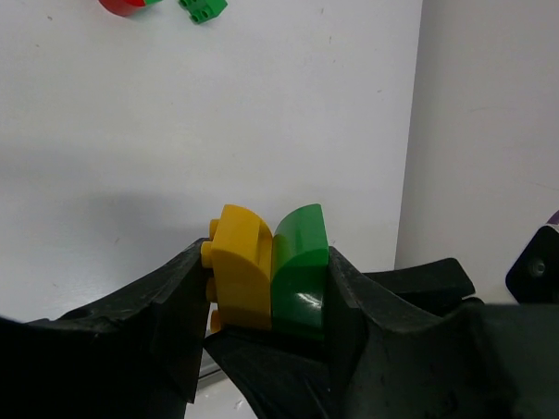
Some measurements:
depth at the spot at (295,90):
46.0 cm.
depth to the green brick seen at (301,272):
12.5 cm.
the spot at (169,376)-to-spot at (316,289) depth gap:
3.7 cm.
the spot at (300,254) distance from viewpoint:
12.2 cm.
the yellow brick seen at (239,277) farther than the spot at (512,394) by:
9.3 cm.
